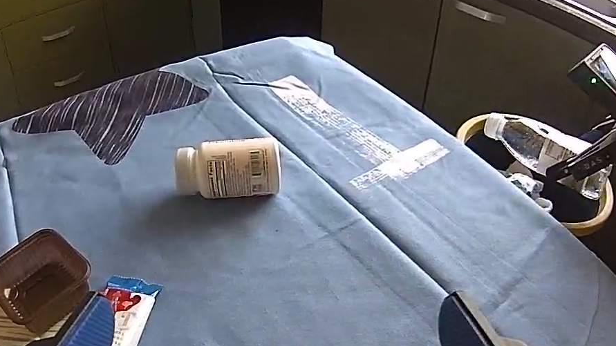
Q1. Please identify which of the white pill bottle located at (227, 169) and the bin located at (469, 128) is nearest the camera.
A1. the white pill bottle

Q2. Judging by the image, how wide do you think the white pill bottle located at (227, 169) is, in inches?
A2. 1.9 in

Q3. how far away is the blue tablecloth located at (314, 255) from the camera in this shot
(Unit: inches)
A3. 12.3 in

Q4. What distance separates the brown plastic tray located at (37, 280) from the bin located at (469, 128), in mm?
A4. 526 mm

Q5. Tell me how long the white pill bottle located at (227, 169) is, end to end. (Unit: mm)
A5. 84 mm

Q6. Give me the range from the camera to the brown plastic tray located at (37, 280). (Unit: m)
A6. 0.289 m

